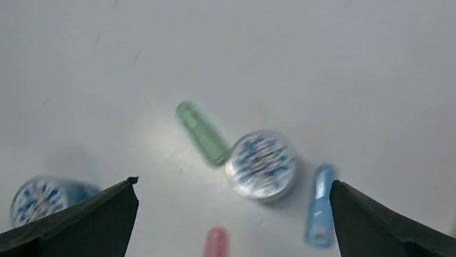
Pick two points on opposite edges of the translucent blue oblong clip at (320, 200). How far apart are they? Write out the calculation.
Physical span ~ 8.3 cm
Endpoints: (319, 247), (321, 164)
Span in pixels = sqrt((321 - 319)**2 + (247 - 164)**2) = 83 px
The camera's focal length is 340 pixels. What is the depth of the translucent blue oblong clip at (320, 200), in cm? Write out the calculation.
Depth = focal length * physical span / span in pixels = 340 * 8.3 / 83 = 34.0 cm
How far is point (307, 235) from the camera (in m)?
0.346
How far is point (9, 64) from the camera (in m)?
0.444
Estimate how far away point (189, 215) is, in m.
0.371
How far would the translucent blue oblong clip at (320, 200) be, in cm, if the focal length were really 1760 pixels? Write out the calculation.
Depth = focal length * physical span / span in pixels = 1760 * 8.3 / 83 = 176.0 cm
